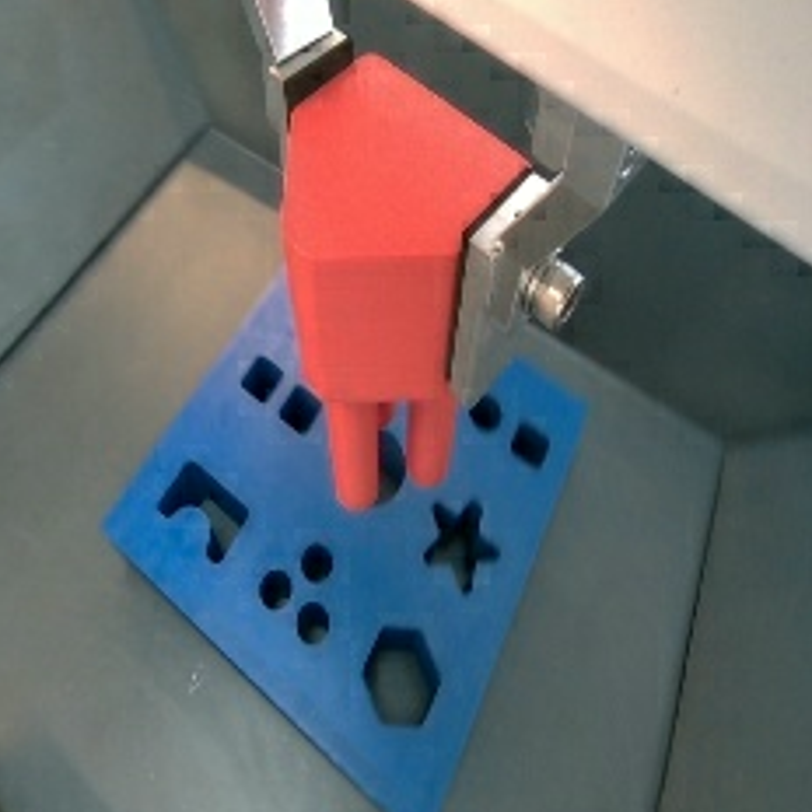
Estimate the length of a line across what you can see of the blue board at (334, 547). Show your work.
Physical size ~ 23.8 cm
Edge pixels: (139, 473), (512, 615)
Size in the image = sqrt((512 - 139)**2 + (615 - 473)**2) = 399 px
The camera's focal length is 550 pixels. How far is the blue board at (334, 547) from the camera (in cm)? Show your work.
Distance = focal length * physical size / size in the image = 550 * 23.8 / 399 = 32.8 cm
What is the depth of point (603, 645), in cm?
36.2
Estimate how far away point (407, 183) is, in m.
0.121
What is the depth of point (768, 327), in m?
0.361
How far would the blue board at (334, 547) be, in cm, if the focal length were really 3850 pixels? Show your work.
Distance = focal length * physical size / size in the image = 3850 * 23.8 / 399 = 229.6 cm
